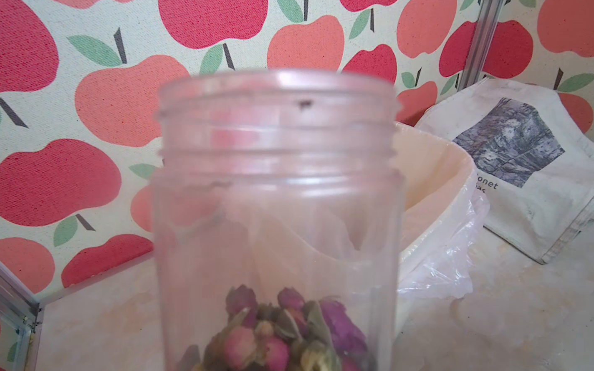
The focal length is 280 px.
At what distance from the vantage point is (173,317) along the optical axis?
0.058 meters

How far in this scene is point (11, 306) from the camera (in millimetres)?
460

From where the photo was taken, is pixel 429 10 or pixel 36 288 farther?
pixel 429 10

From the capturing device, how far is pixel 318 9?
0.570 metres

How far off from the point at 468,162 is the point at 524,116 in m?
0.446

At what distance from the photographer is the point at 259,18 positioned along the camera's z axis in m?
0.516

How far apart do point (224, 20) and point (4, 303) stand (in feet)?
1.991

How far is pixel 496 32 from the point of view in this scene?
2.623ft

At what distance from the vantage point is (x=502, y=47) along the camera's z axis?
0.799 meters

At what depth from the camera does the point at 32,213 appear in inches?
17.40

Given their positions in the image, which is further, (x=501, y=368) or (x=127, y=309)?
(x=127, y=309)

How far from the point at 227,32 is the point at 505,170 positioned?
570 millimetres

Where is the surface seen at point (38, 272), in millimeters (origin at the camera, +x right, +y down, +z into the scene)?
(-490, 155, 487)

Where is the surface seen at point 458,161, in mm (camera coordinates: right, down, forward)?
(161, -22, 297)

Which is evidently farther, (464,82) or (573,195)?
(464,82)

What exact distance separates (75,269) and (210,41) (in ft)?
1.599

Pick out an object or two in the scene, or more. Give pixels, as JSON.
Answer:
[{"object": "tea", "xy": [280, 367]}, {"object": "open jar", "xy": [278, 193]}]

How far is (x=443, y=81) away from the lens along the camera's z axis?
2.820 ft
